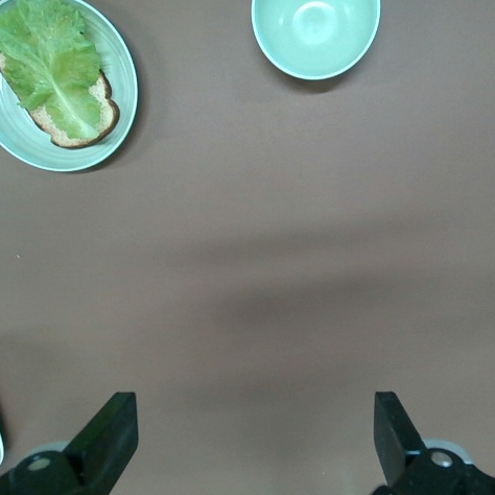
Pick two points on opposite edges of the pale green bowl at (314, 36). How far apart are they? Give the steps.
True span ≈ 12.7 cm
Opposite edges: (256, 37), (374, 37)
Apparent span = 374 − 256 = 118 px
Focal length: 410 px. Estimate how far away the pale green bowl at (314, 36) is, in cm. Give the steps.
Depth = focal length × true span / apparent span = 410 × 12.7 / 118 = 44.1 cm
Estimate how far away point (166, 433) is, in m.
0.608
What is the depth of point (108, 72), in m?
0.484
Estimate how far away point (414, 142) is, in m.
0.501
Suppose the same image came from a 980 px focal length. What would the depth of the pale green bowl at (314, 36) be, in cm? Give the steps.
Depth = focal length × true span / apparent span = 980 × 12.7 / 118 = 105.5 cm
